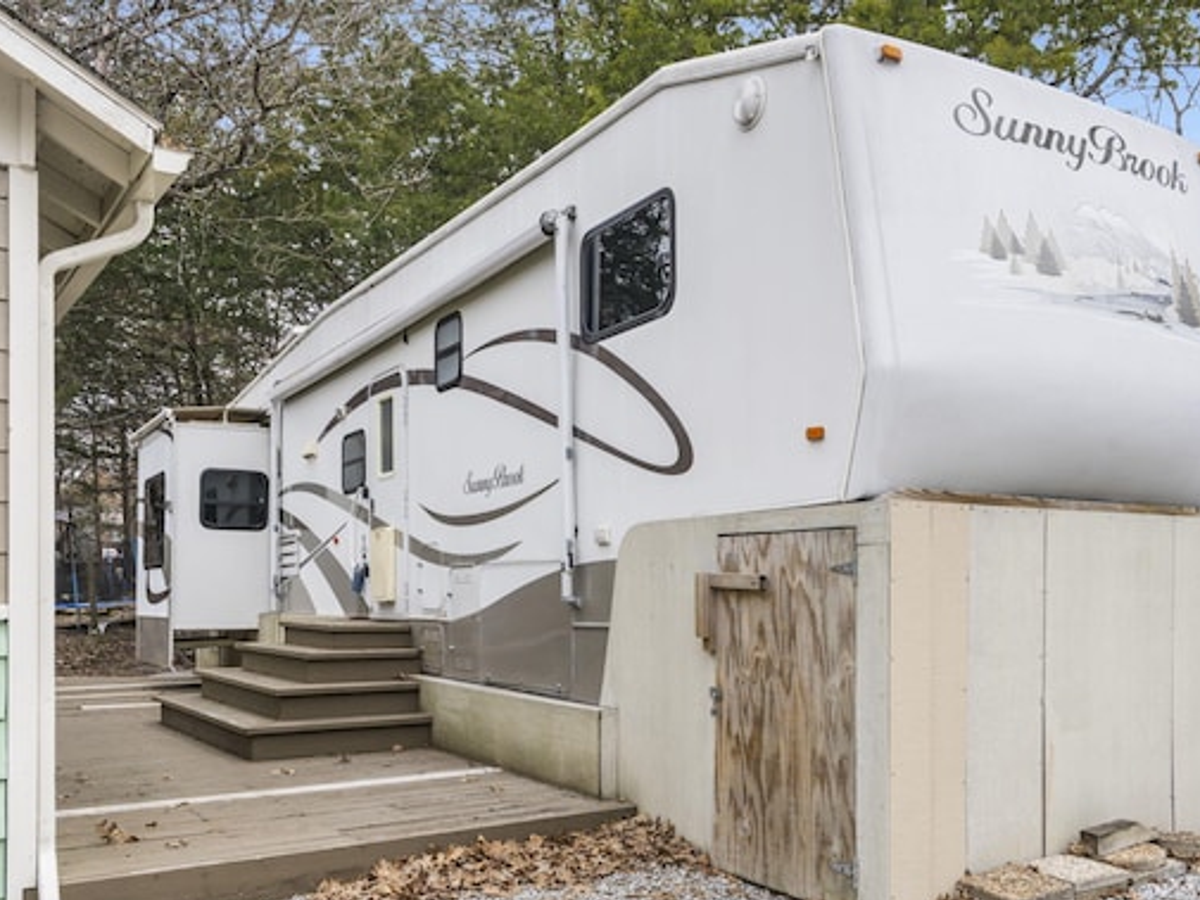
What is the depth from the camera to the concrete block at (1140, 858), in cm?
423.4
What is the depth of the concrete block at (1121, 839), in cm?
433.4
